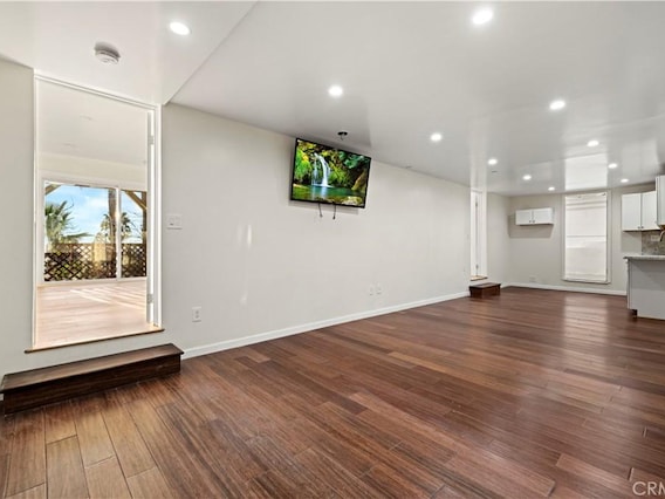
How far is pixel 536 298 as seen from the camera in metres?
6.80

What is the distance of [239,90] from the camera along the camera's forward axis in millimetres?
2854

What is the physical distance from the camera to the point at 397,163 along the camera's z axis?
5.32 m

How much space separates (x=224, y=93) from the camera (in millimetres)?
2909

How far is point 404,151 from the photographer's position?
4.68 meters

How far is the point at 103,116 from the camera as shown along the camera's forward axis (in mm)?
4152

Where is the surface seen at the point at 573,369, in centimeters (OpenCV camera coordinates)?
(219, 109, 286)

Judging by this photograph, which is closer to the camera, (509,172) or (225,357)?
(225,357)

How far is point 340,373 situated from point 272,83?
8.42ft

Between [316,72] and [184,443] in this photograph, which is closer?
[184,443]

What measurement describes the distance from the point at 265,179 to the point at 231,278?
4.00ft

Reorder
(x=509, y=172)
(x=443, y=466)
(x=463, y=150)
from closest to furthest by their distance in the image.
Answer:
(x=443, y=466)
(x=463, y=150)
(x=509, y=172)

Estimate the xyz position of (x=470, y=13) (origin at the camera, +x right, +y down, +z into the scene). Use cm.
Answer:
(80, -137, 183)

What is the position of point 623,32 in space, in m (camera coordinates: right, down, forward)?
(1.83, -1.37, 1.96)

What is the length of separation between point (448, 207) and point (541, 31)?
488 centimetres

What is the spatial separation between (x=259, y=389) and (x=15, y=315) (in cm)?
191

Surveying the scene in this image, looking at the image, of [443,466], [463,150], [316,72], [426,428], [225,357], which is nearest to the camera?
[443,466]

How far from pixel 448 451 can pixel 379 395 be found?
2.40 ft

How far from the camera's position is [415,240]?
5.87 meters

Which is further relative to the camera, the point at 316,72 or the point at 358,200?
the point at 358,200

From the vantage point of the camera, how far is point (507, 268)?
8878mm

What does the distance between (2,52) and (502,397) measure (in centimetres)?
434

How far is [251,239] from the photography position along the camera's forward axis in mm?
3745
